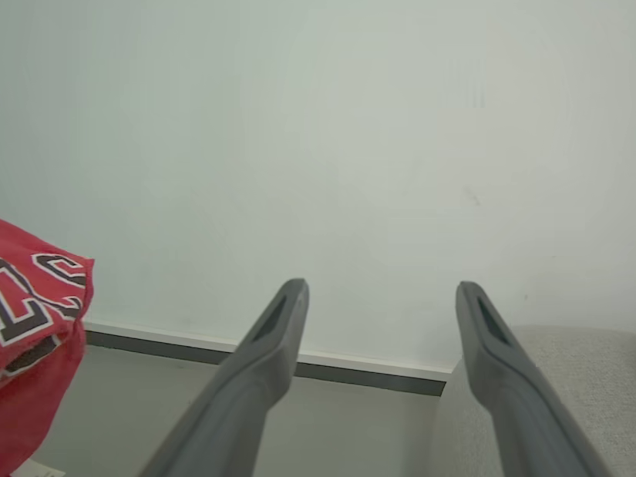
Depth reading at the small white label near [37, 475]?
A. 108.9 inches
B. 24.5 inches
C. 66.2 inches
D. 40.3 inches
B.

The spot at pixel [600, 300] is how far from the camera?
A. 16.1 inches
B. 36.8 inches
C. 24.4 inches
C.

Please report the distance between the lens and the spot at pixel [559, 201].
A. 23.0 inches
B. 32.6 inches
A.

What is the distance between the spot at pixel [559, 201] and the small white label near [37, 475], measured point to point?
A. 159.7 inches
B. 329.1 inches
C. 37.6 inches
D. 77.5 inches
C.

